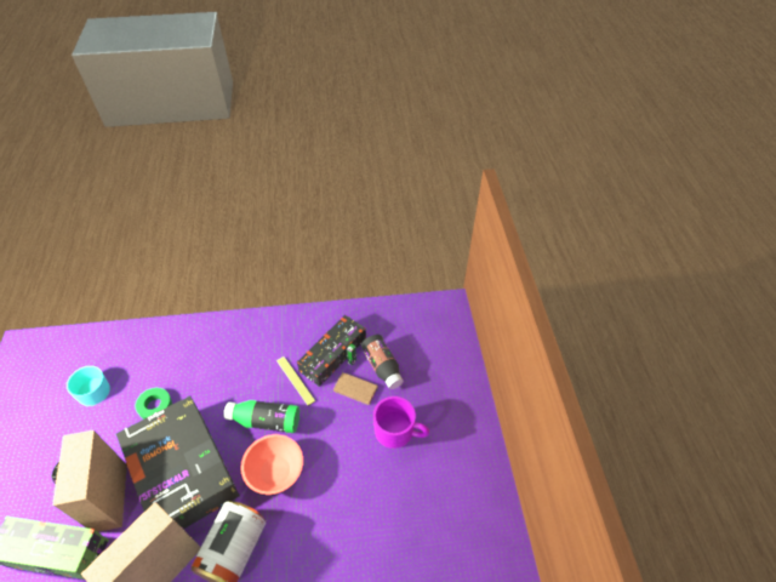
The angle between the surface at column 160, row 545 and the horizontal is 90 deg.
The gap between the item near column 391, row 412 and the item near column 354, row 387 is 34 mm.
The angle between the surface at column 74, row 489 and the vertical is 90 deg.
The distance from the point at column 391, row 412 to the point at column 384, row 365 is 90 mm.
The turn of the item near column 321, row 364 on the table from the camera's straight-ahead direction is 38 deg.
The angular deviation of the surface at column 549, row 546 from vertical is 0 deg.
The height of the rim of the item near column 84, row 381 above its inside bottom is 39 mm.
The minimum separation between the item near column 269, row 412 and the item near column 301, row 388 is 24 mm.
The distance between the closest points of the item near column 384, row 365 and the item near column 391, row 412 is 41 mm.
